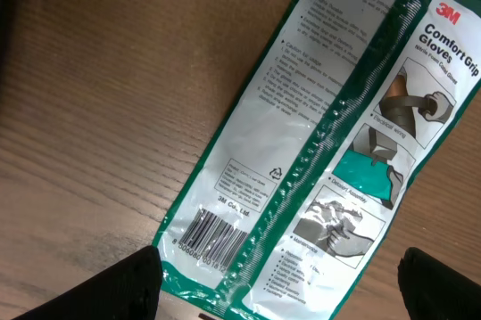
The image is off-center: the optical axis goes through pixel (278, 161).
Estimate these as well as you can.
Question: Give me the signed offset of the green glove pack from the camera along each of the axes x right, y down, z forward, in millimeters.
Answer: 59, -58, 178

Question: I need the 3D location of the barcode in the camera's coordinate frame (x right, y down, z forward). What is it in millimeters?
Answer: -44, 53, 191

